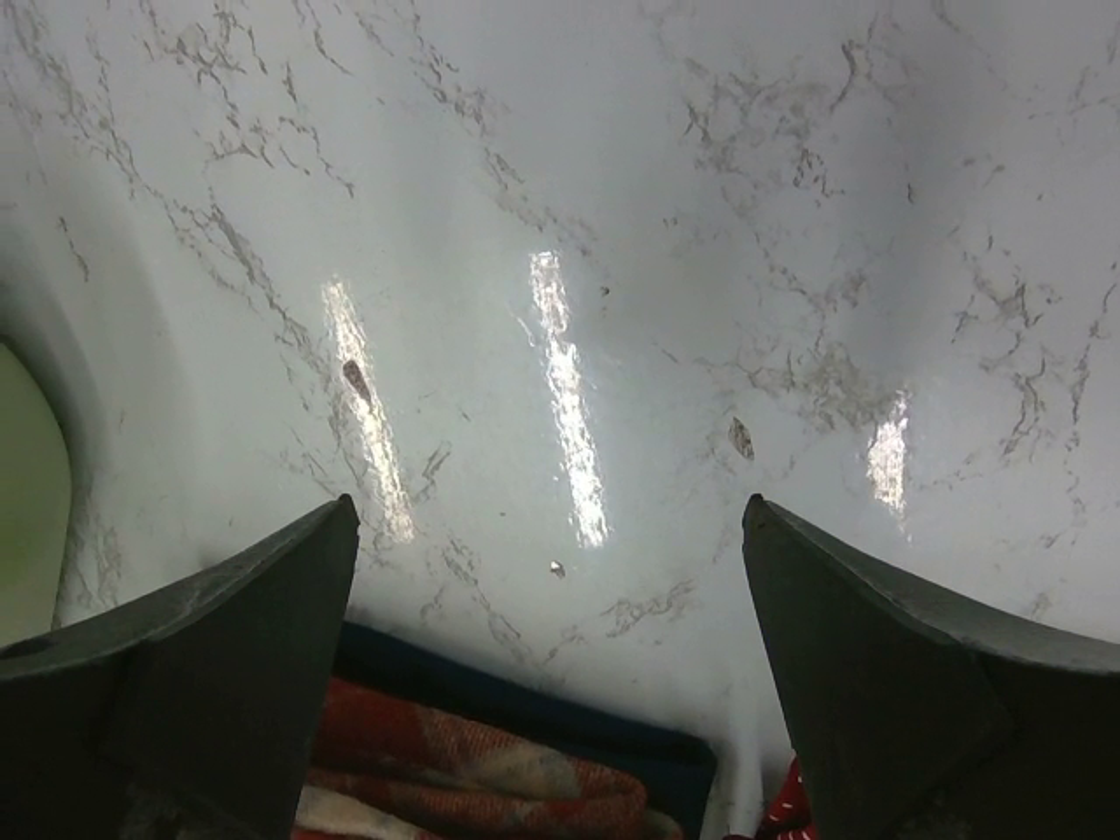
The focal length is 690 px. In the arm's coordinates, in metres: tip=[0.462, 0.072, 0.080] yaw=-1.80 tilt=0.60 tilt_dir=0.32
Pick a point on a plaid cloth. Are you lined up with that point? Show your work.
Plaid cloth: at (403, 770)
Spot straight below the gripper: (621, 418)
Offset right in the image: about -0.065 m
Offset up in the image: about -0.126 m
Image right, in the arm's axes = (cos(yaw), sin(yaw)) = (cos(-1.80), sin(-1.80)) = (-0.227, -0.974)
Image up, in the arm's axes = (-sin(yaw), cos(yaw)) = (0.974, -0.227)
Move = offset right * image right + offset up * image up = -0.065 * (-0.227, -0.974) + (-0.126) * (0.974, -0.227) = (-0.108, 0.092) m
Target = tip + move = (0.462, 0.072) + (-0.108, 0.092) = (0.354, 0.164) m
Distance to move = sqrt((-0.108)^2 + 0.092^2) = 0.142 m
Lined up (within 0.02 m)? 0.142 >= 0.02, so no
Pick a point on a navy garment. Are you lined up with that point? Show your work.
Navy garment: at (671, 762)
Spot straight below the gripper: (621, 418)
Offset right in the image: about 0.024 m
Offset up in the image: about -0.123 m
Image right, in the arm's axes = (cos(yaw), sin(yaw)) = (cos(-1.80), sin(-1.80)) = (-0.227, -0.974)
Image up, in the arm's axes = (-sin(yaw), cos(yaw)) = (0.974, -0.227)
Move = offset right * image right + offset up * image up = 0.024 * (-0.227, -0.974) + (-0.123) * (0.974, -0.227) = (-0.125, 0.005) m
Target = tip + move = (0.462, 0.072) + (-0.125, 0.005) = (0.337, 0.077) m
Distance to move = sqrt((-0.125)^2 + 0.005^2) = 0.125 m
Lined up (within 0.02 m)? 0.125 >= 0.02, so no
